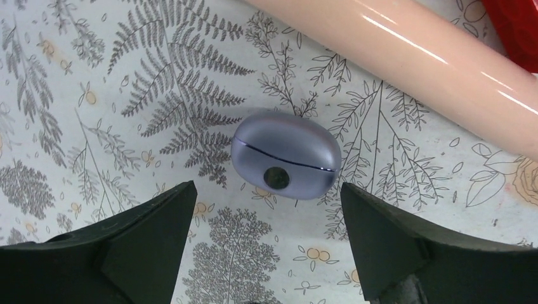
Query: the charging case, width
No need to be exact. Tell me briefly.
Result: roughly 6 cm
